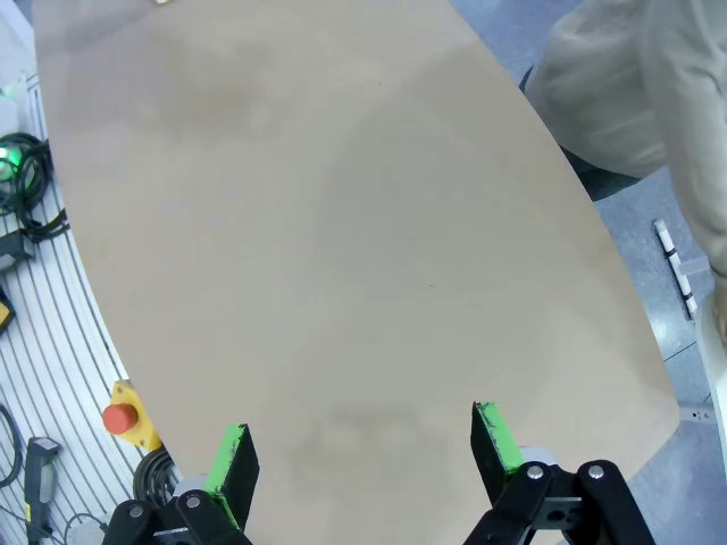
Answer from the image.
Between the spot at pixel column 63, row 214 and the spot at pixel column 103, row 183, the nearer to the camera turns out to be the spot at pixel column 103, row 183.
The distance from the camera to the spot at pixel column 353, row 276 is 44 cm.
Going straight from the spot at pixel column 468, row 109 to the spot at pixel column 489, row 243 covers 18 cm.
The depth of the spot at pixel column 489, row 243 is 46 cm.
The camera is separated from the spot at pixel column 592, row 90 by 49 cm.
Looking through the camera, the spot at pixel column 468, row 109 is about 48 cm away.
